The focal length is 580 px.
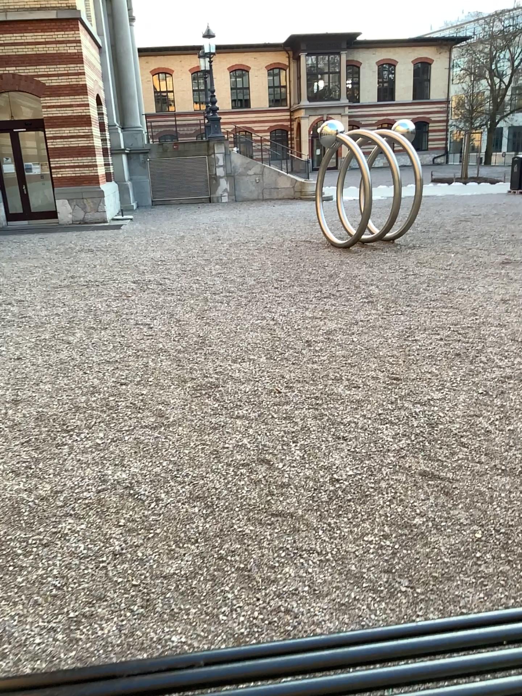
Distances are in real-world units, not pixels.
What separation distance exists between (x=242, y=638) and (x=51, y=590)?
817 millimetres

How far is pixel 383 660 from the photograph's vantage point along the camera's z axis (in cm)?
138

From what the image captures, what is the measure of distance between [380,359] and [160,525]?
2.58m

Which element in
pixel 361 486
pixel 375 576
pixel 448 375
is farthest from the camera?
pixel 448 375

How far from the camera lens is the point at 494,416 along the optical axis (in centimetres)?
365

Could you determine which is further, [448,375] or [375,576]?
[448,375]

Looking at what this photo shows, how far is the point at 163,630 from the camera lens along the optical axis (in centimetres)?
206

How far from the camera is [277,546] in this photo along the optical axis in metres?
2.50

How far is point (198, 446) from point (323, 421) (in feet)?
2.68

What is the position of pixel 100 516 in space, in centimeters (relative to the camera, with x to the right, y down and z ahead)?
(-76, 84, 274)

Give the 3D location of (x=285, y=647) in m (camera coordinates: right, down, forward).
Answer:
(0.06, 0.74, 1.38)

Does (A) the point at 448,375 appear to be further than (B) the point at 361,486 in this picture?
Yes

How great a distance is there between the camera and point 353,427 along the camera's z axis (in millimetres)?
3572

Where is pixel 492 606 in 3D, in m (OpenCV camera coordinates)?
(0.84, 0.97, 2.09)

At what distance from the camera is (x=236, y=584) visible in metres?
2.28

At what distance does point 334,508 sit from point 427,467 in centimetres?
64

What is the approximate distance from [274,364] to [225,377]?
462 millimetres

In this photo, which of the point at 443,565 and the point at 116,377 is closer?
the point at 443,565

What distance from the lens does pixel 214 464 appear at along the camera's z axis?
318cm

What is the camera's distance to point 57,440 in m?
3.54

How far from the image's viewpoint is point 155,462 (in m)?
3.23

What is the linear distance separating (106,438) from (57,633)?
61.3 inches

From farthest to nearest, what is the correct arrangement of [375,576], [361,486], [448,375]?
[448,375] > [361,486] > [375,576]
